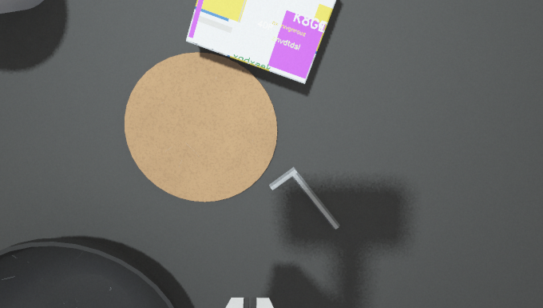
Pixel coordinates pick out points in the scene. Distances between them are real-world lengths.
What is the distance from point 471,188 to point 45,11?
1.006 feet

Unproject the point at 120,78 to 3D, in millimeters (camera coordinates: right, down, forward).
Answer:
(-98, -49, 263)

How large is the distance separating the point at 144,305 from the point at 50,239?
0.304 feet

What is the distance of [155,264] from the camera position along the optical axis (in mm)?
303

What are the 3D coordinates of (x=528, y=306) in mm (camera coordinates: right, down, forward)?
(203, 121, 319)

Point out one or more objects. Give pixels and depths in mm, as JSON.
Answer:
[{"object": "box", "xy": [265, 18], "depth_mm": 217}, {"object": "hex key", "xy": [307, 192], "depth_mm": 283}, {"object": "coaster", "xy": [200, 126], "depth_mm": 269}]

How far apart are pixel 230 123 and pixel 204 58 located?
1.76 inches

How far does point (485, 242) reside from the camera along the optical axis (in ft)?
0.990

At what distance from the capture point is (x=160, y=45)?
0.258 meters

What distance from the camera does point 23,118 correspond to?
27.0 centimetres

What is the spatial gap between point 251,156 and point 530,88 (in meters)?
0.190

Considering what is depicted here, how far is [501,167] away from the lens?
28.5 cm

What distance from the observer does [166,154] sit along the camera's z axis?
27.4 centimetres

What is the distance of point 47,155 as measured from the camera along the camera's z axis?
0.909ft

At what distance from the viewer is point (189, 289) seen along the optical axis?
310 mm
